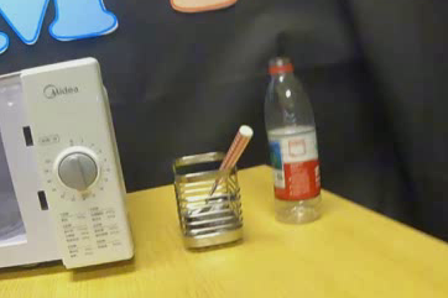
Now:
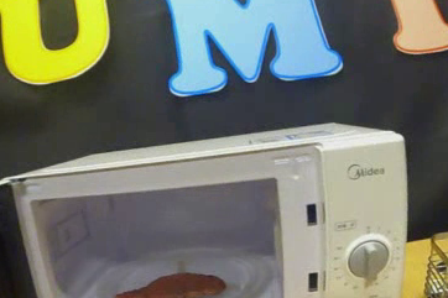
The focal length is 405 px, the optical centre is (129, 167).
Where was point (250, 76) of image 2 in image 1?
[30, 38]
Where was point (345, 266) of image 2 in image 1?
[57, 178]
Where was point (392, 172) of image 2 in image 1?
[87, 90]
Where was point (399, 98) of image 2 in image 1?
[174, 51]
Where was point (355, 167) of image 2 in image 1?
[51, 87]
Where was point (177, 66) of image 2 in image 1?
out of view
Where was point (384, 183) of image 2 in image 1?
[79, 100]
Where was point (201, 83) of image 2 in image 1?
out of view
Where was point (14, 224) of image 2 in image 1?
out of view
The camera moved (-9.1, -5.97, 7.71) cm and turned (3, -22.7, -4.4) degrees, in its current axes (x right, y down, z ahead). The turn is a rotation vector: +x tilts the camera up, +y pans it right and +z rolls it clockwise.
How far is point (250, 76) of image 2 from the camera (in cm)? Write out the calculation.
Same point in image 1: (30, 38)
Lens distortion: too large to triangulate
Depth by eye ≈ 69.3 cm
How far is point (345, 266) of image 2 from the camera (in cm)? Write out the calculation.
Same point in image 1: (57, 178)
Lens distortion: too large to triangulate
Depth by eye ≈ 28.7 cm
